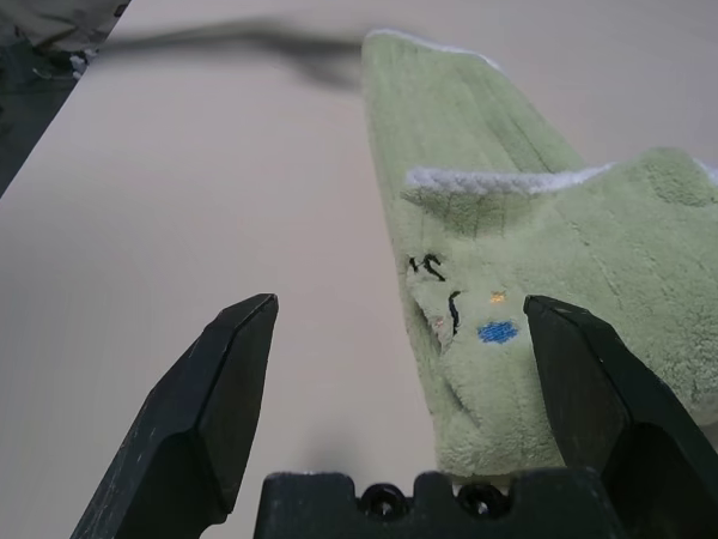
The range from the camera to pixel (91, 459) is 5.9 inches.
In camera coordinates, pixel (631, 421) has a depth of 3.0 inches.
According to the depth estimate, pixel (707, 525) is 2.6 inches from the camera.
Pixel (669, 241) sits 6.6 inches from the camera.
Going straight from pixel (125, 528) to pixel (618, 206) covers 7.6 inches.
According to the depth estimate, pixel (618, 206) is 7.4 inches from the camera.
